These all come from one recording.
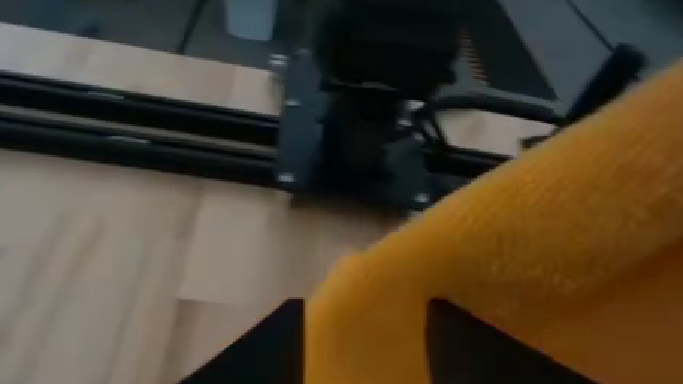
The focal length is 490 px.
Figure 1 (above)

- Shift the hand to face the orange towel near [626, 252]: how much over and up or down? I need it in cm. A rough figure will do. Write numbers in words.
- right: five centimetres / up: two centimetres
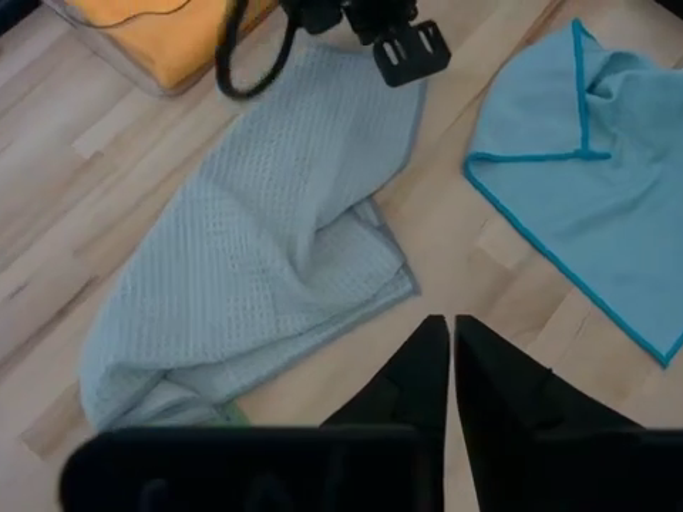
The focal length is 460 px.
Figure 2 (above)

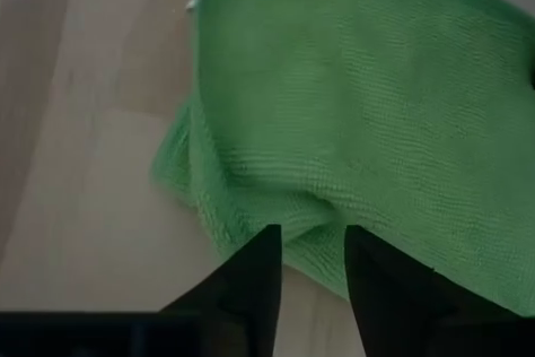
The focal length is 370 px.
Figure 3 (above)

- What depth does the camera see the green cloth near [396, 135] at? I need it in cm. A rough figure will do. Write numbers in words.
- fifteen centimetres
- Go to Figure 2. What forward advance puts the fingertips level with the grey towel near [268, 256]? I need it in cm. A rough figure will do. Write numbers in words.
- twenty-seven centimetres
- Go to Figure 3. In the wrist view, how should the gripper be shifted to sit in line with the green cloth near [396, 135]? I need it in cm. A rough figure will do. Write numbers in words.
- right: four centimetres / up: two centimetres
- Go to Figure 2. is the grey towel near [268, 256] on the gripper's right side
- no
